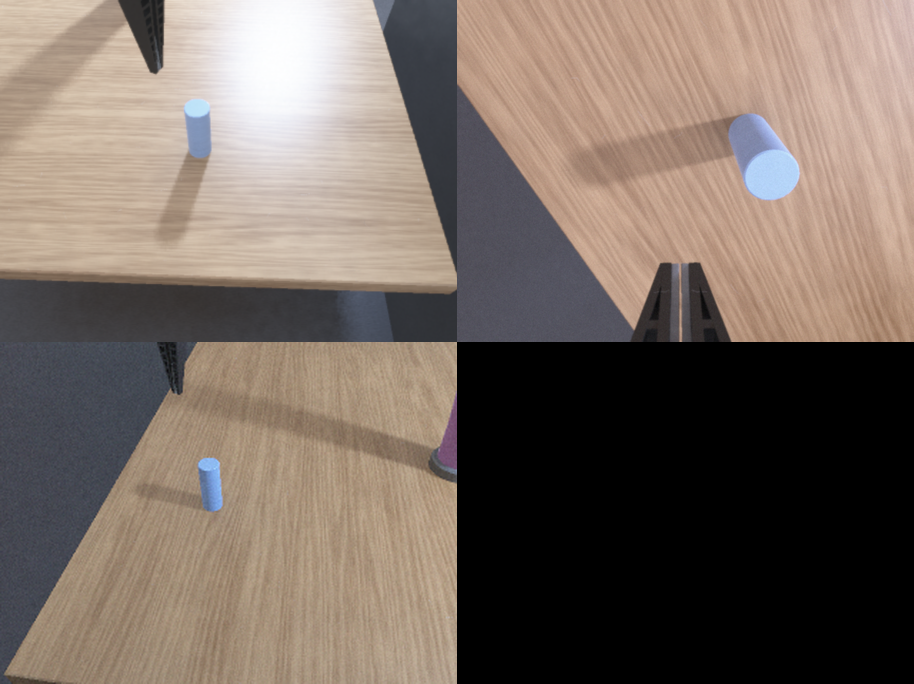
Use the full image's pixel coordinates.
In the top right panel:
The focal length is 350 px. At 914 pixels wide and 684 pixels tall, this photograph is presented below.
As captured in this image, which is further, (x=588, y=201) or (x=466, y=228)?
(x=466, y=228)

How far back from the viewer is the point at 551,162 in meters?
0.293

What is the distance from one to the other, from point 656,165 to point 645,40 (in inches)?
3.85

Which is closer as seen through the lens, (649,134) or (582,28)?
(582,28)

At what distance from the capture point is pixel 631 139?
285 mm

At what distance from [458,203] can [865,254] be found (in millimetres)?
1216

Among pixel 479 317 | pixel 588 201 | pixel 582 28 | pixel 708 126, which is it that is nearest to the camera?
pixel 582 28

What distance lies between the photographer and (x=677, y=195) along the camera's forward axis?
0.306 meters

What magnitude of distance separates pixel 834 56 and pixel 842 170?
9.3 cm

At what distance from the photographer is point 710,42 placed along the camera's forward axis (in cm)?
25.6

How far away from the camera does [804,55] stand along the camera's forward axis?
259 millimetres

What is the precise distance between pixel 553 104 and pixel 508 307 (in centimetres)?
131.5

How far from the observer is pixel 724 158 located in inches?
11.49

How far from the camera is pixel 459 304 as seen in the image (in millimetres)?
1315

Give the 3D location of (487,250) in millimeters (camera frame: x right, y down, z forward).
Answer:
(-681, 274, 1218)

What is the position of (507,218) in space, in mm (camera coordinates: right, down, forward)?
(-587, 156, 1166)

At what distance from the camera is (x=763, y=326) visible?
365 millimetres

